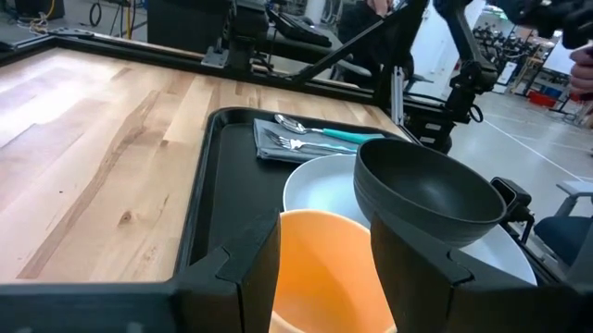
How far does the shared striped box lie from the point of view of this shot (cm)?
I can't see the shared striped box here.
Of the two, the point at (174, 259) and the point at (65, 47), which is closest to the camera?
The point at (174, 259).
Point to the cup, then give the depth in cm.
(323, 268), 21.6 cm
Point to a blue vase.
I don't see a blue vase.
